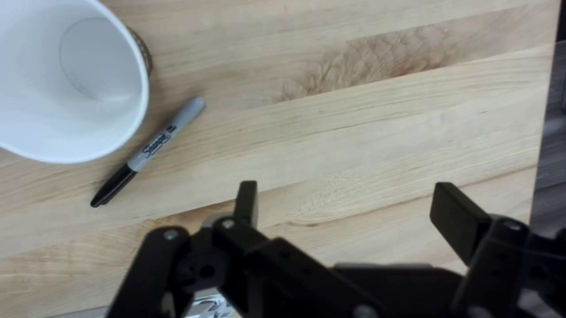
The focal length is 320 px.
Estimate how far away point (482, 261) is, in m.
0.089
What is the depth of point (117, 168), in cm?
28.5
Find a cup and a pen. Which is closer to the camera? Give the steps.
Cup: at (75, 60), depth ~ 24.6 cm
Pen: at (124, 175), depth ~ 27.7 cm
Depths: 24.6 < 27.7
Closer to the camera: cup
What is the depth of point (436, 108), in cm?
33.5
